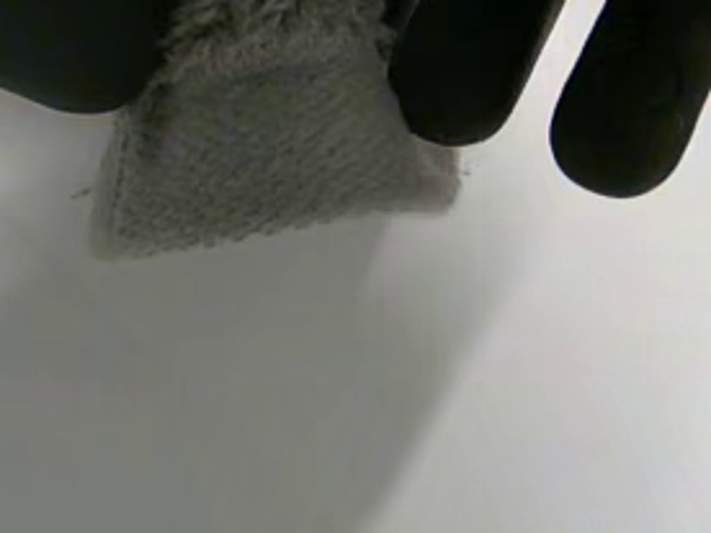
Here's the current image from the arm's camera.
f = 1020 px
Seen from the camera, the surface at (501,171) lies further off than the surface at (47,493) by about 10.7 cm.
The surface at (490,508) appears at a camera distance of 21.0 cm.
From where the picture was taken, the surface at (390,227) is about 23.8 cm away.
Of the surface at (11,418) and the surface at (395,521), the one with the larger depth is the surface at (395,521).
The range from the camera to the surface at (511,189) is 27.0 cm.
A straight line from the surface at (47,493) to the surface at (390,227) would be 10.4 cm long.
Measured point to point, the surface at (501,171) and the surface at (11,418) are 15.0 cm apart.
